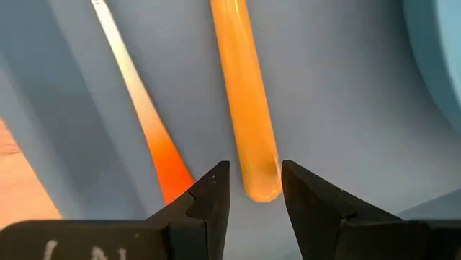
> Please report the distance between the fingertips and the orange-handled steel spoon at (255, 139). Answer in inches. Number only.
0.6
